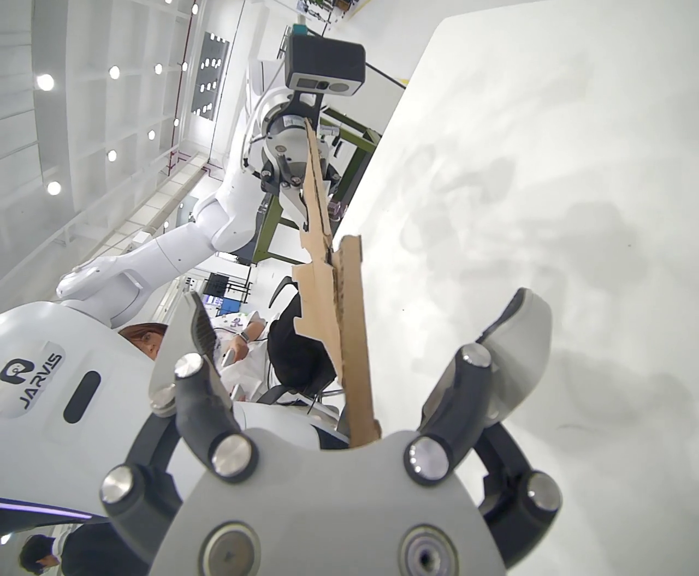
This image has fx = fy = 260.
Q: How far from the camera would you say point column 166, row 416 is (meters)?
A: It's 0.074 m away.
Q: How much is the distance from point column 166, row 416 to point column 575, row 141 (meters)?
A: Around 0.340 m.
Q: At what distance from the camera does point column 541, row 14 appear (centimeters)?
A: The camera is 27.4 cm from point column 541, row 14.
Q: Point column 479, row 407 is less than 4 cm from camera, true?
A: No
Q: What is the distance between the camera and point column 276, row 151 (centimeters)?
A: About 26.8 cm.
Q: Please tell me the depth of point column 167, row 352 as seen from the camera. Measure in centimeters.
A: 8.9 cm.
